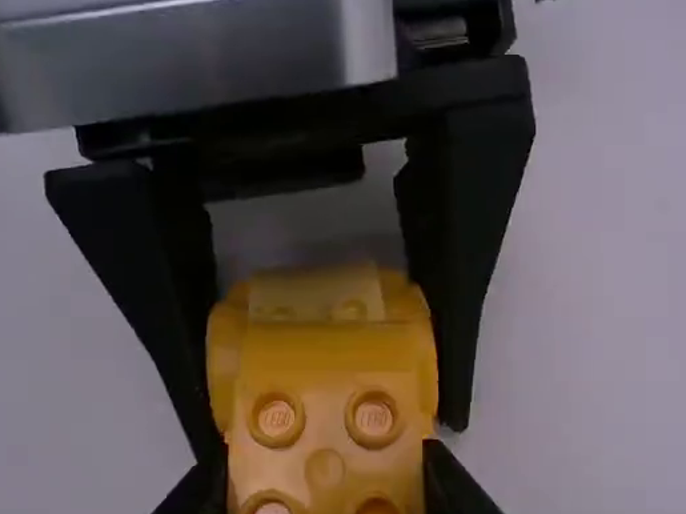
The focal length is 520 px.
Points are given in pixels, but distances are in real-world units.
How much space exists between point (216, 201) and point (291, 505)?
0.105m

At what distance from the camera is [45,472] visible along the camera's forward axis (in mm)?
139

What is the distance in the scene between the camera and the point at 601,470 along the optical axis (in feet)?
0.445

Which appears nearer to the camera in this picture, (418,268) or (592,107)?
(418,268)

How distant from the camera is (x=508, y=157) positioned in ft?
0.356

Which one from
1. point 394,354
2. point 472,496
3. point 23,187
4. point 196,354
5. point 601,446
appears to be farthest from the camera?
point 23,187

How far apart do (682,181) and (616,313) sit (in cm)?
5.9

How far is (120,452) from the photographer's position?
0.141 m

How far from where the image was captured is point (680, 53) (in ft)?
0.695

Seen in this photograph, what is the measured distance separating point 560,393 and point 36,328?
15.9 centimetres

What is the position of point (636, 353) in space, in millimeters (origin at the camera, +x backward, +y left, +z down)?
(-151, -85, 28)

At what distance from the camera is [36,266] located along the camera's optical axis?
17.1 centimetres

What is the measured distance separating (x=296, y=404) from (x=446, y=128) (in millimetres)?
60

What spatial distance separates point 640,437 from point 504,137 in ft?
0.305

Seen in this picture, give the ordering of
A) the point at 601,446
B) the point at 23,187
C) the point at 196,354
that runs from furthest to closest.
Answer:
1. the point at 23,187
2. the point at 601,446
3. the point at 196,354

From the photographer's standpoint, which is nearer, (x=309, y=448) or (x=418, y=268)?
(x=309, y=448)

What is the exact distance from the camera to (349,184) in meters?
0.183

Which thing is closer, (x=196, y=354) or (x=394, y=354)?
(x=394, y=354)

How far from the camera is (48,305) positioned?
164 millimetres

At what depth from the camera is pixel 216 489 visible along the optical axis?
0.072 metres

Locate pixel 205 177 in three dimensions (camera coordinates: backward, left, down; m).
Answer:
(-0.143, 0.037, -0.022)

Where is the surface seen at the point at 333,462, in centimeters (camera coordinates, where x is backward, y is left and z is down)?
(-8.2, 0.1, 3.3)
